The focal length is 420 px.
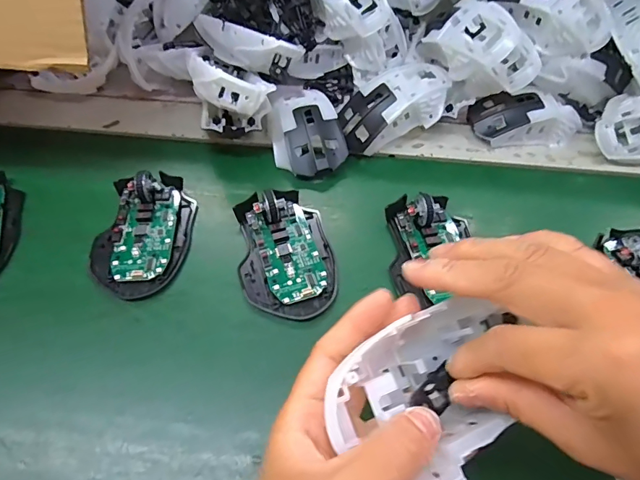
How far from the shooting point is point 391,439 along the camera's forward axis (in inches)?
6.23

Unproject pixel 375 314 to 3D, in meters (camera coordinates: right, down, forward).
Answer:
(0.026, 0.035, 0.199)

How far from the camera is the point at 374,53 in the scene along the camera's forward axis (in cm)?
42.3

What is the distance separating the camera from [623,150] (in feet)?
1.262

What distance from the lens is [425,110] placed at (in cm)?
38.1

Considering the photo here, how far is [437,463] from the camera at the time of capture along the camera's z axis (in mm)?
178

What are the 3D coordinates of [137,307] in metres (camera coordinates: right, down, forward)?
(-0.136, 0.050, 0.313)

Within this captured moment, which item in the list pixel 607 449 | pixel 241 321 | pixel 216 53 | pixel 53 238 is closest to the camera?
pixel 607 449

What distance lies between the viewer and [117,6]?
458mm

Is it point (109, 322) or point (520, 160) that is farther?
point (520, 160)

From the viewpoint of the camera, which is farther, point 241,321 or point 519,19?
point 519,19

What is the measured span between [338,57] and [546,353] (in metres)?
0.381

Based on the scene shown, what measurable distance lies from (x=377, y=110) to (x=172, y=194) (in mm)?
194

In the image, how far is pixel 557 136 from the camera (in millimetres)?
406

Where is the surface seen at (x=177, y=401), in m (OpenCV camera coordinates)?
(-0.093, 0.105, 0.274)

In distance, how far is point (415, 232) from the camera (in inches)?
13.36

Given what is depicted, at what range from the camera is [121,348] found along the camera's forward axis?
29.6 centimetres

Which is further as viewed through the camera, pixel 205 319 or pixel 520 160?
pixel 520 160

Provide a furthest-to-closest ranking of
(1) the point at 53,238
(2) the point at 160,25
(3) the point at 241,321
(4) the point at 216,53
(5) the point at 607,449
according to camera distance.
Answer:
(2) the point at 160,25
(4) the point at 216,53
(1) the point at 53,238
(3) the point at 241,321
(5) the point at 607,449

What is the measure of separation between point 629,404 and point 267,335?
214 mm

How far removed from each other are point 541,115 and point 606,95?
8.0 cm

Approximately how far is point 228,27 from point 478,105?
0.803 ft

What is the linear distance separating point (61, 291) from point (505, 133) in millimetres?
408
